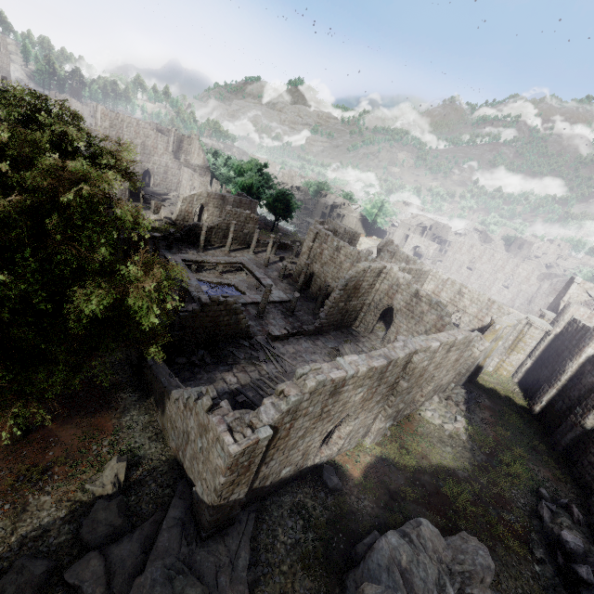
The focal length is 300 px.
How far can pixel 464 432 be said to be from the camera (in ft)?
65.2

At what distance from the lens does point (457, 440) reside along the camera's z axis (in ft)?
62.4

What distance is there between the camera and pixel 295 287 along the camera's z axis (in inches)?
1350

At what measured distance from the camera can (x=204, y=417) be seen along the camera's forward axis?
10.4 meters

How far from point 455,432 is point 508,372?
13756 millimetres

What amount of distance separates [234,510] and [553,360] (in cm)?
2837

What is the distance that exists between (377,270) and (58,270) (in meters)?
22.6

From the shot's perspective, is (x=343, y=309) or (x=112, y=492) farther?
(x=343, y=309)

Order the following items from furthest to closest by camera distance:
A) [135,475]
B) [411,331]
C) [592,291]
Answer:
[592,291] > [411,331] > [135,475]

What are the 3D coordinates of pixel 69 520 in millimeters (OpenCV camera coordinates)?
(-7942, 7780, 10352)

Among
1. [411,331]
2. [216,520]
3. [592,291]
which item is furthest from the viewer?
[592,291]

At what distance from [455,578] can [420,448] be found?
25.2 ft

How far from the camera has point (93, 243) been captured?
895 cm

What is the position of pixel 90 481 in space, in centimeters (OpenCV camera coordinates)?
(-803, 716, 1155)

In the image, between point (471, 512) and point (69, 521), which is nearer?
point (69, 521)

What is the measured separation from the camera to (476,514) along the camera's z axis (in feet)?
47.5

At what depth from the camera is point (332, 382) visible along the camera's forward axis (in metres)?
10.5

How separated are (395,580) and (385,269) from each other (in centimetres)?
2127

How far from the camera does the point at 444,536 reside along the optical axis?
13.2 meters

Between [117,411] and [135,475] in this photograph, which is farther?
[117,411]

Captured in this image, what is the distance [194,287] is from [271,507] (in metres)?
18.4

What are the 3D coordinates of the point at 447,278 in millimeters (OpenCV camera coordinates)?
(16393, -1967, 32281)

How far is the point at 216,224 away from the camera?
1444 inches
